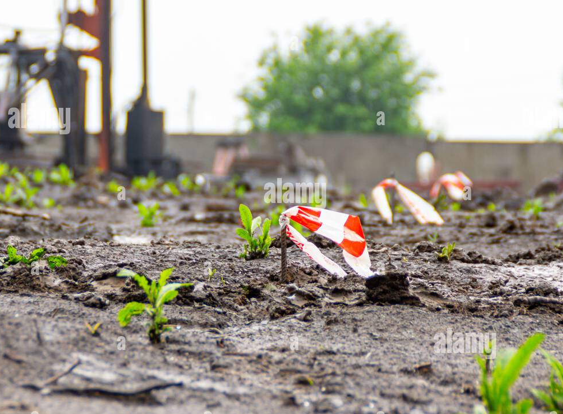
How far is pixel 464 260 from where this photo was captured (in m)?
3.91

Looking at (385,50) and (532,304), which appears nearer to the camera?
(532,304)

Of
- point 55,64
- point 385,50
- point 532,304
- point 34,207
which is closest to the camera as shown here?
point 532,304

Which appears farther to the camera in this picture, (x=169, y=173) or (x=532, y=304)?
(x=169, y=173)

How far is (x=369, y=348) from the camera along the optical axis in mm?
2511

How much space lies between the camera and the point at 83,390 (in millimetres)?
1994

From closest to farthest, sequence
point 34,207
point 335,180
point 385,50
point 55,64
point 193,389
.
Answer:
point 193,389 < point 34,207 < point 55,64 < point 335,180 < point 385,50

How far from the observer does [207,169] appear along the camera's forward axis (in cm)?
1819

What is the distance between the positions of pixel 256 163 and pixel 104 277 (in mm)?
10695

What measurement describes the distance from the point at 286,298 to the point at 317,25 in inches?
1501

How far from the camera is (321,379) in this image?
7.32ft

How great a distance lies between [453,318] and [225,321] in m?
0.96

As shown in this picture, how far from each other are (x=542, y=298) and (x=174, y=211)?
4486mm

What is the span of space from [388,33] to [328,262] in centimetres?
3767

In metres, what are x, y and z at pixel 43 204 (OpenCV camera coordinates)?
(-2.29, -0.02, 6.61)

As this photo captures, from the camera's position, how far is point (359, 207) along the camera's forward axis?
277 inches

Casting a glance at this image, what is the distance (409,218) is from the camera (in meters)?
6.09

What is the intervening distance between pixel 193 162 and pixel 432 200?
11.1 metres

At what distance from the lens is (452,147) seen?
20598 millimetres

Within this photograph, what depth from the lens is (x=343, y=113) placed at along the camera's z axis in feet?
113

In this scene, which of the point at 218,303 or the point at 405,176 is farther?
the point at 405,176

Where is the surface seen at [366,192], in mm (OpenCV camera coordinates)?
(1537, -254, 12269)

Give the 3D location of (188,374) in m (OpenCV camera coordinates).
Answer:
(-0.30, 0.54, 2.20)
